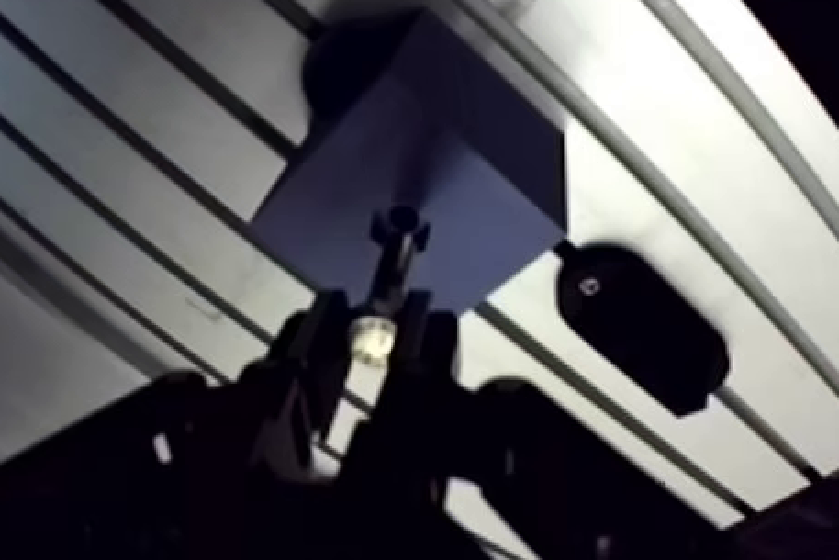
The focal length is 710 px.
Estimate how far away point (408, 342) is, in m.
0.147
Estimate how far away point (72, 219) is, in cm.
31.4
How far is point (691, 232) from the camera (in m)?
0.298
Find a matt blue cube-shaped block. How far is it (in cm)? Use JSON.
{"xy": [434, 142], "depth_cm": 20.2}
